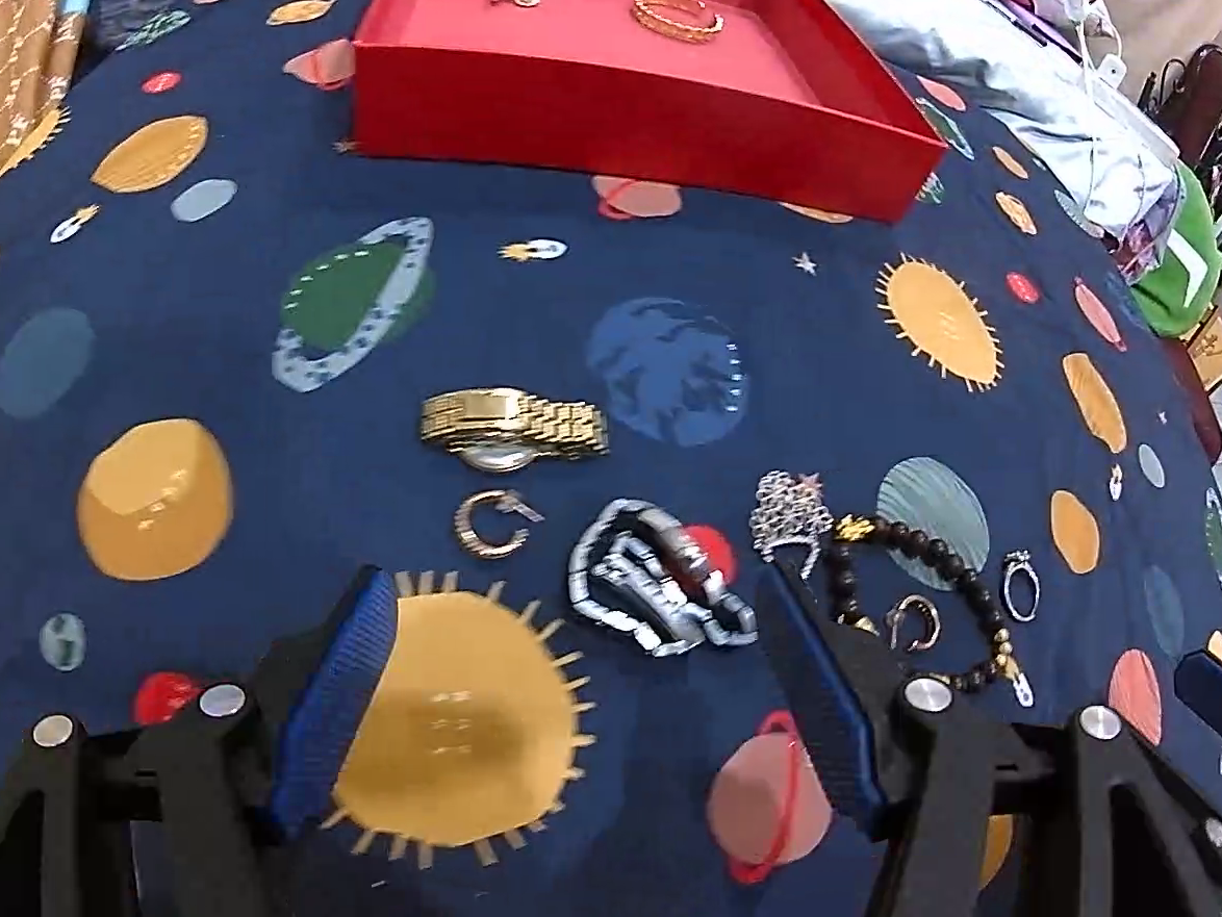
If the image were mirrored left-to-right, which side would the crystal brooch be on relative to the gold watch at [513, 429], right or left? left
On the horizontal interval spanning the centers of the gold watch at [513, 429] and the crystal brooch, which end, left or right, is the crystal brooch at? right
